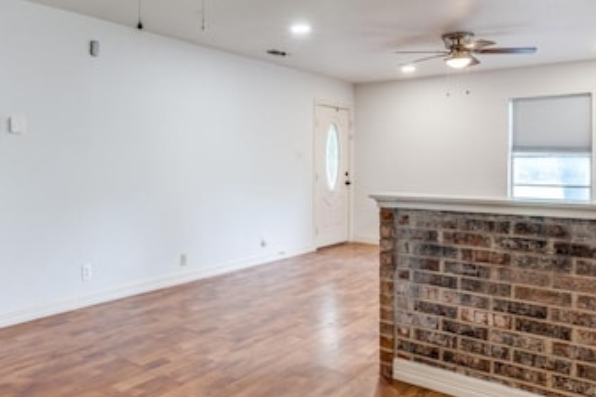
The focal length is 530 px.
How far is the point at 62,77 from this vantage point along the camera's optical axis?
4.34 metres

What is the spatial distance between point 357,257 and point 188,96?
3194 millimetres

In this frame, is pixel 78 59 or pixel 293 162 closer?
pixel 78 59

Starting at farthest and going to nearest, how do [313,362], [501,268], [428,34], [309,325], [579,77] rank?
1. [579,77]
2. [428,34]
3. [309,325]
4. [313,362]
5. [501,268]

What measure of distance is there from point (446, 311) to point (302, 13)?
2.76m

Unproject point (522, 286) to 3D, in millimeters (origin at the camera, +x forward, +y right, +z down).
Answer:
(2868, 1130, 443)

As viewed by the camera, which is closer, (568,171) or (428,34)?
(428,34)

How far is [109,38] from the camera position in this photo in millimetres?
4713

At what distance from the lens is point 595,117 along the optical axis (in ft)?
22.6

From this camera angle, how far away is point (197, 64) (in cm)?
572

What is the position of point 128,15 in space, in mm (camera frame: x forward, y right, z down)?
(4484, -1502, -1620)

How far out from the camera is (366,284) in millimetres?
5729

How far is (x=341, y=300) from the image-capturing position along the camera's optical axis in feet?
16.6

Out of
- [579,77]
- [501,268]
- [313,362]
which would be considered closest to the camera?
[501,268]

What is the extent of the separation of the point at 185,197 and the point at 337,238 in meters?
3.39

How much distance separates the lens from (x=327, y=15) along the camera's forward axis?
4599 millimetres

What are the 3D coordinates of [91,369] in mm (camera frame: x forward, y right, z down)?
(3264, -1310, 1075)

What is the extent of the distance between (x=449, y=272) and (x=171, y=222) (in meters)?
3.25

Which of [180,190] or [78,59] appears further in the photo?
[180,190]

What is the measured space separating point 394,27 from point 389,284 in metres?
2.82

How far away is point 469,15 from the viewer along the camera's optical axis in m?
4.69

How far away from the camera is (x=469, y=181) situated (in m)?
7.75

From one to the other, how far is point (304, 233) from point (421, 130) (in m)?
2.35
